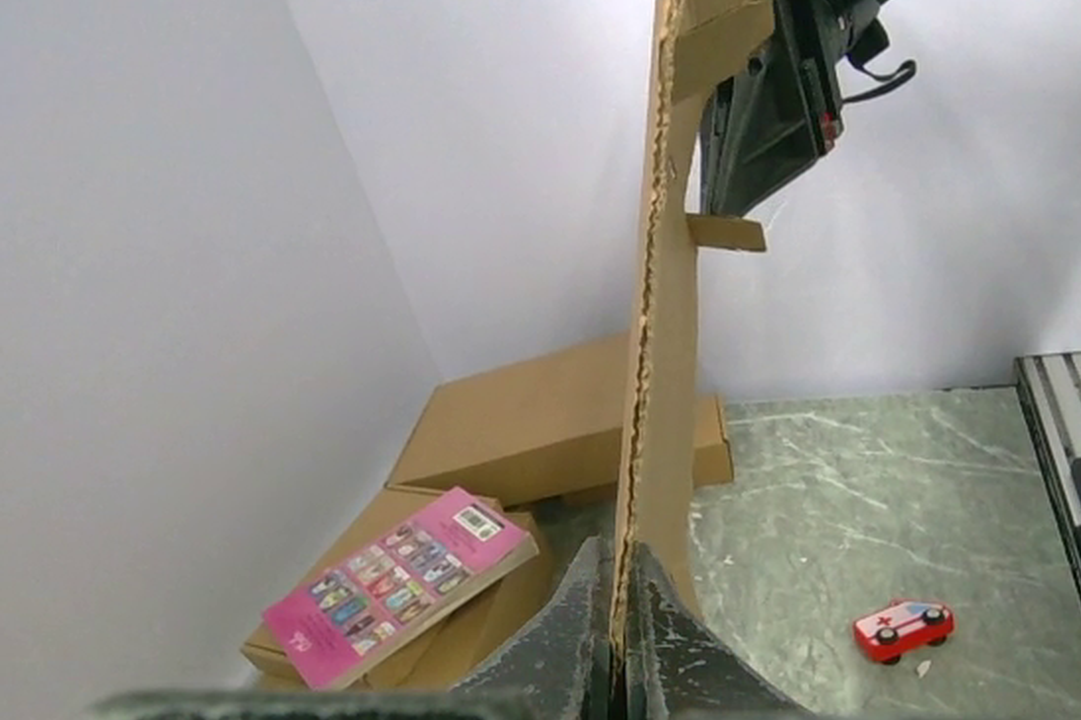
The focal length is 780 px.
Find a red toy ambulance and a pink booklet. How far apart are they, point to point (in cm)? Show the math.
Red toy ambulance: pixel (904, 624), depth: about 58.4 cm
Pink booklet: pixel (344, 622), depth: about 60.0 cm
Offset in the image plane: about 43.1 cm
Depth offset = 60.0 - 58.4 = 1.6 cm
Distance = sqrt(offset in the image plane^2 + depth offset^2) = sqrt(43.1^2 + 1.6^2) = 43.1 cm
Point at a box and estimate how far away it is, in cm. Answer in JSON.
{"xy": [527, 431], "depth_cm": 73.9}
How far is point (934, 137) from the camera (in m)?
0.735
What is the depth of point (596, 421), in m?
0.711
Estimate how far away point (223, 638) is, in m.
0.704
